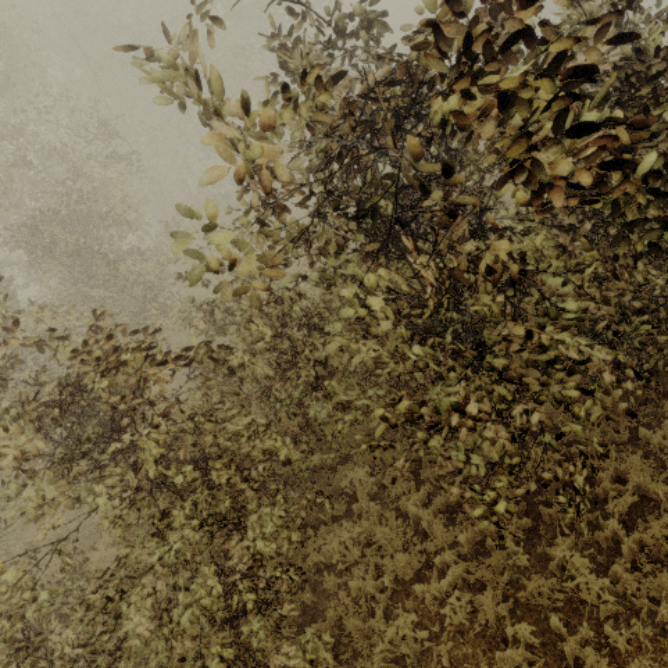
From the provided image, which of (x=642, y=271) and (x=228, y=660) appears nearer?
(x=642, y=271)

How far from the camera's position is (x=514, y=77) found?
1.93m

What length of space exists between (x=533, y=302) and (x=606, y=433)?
4.02 m

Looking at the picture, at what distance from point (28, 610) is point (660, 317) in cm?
736

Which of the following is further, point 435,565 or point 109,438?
point 435,565

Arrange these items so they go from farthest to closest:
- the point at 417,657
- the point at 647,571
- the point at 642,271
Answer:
the point at 417,657 > the point at 647,571 > the point at 642,271

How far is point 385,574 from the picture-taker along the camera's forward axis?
617cm

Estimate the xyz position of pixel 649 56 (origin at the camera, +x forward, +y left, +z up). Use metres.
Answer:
(3.25, -2.51, 2.21)

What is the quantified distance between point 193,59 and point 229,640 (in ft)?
17.6

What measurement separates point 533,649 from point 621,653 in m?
0.95

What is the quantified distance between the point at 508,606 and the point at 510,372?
3.33 metres

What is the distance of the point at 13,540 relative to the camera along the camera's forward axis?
10080 millimetres

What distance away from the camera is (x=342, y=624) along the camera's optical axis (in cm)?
654

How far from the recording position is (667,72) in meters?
3.16

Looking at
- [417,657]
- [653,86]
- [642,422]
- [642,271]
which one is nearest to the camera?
[653,86]

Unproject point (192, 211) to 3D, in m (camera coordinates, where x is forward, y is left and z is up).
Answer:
(2.49, 0.76, 0.67)

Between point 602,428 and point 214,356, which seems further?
point 602,428

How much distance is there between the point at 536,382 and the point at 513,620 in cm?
326

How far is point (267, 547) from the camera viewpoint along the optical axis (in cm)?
470

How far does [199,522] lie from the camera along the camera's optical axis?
4.11 m

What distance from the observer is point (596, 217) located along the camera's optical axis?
5.25 m

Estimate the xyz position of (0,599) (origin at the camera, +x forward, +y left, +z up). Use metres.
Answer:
(5.53, 3.76, -3.01)

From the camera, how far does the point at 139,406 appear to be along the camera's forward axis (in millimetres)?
4642
